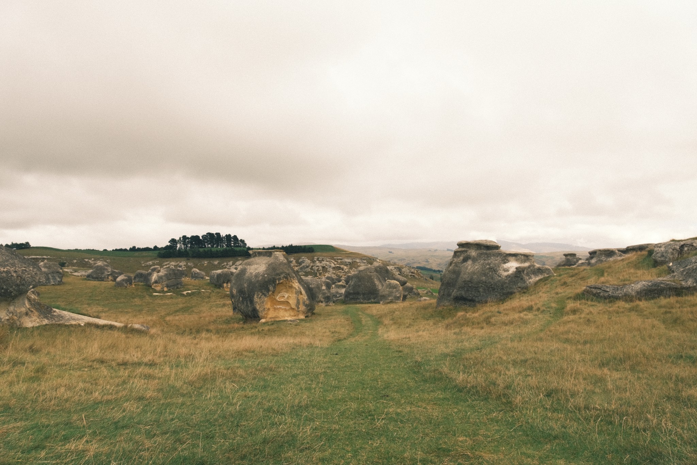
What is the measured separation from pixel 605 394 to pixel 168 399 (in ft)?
34.5

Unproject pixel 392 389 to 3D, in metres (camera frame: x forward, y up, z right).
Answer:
(8.70, -4.50, 1.28)

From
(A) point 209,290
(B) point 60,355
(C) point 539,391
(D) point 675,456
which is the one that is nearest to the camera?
(D) point 675,456

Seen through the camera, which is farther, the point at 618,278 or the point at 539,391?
the point at 618,278

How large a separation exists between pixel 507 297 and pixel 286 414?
75.8 feet

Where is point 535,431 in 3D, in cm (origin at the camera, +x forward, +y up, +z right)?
(601, -394, 371)

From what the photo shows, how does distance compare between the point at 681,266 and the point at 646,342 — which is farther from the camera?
the point at 681,266

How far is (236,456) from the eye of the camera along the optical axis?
4910 mm

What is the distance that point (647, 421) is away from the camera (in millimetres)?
5953

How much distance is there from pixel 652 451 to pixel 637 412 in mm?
1674

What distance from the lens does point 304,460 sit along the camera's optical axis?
4.92 m

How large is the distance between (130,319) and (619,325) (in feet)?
110

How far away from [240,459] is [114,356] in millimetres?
8718

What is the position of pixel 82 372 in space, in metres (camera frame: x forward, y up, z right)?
(8.63, -3.97, -7.58)

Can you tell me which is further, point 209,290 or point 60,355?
point 209,290

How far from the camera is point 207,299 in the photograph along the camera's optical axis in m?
45.7

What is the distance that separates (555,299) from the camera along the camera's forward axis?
781 inches

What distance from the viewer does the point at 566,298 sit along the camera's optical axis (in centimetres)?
1936

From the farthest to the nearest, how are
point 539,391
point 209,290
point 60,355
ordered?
1. point 209,290
2. point 60,355
3. point 539,391

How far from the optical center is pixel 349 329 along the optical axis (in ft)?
72.3

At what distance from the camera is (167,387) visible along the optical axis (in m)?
8.05

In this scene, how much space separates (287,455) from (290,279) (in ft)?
75.0

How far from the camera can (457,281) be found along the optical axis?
88.5 feet
